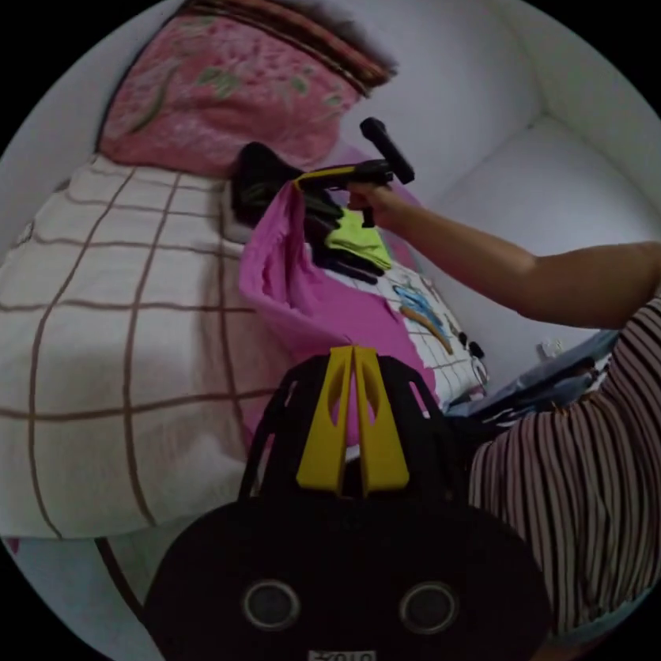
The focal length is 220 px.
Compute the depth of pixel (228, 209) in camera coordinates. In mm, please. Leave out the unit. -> 581
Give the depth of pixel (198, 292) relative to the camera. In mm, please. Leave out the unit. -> 430
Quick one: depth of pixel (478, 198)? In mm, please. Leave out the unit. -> 1489
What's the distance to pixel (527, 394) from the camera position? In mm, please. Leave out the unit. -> 556
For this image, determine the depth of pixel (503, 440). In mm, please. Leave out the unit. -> 227
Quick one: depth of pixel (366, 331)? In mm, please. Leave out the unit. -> 717
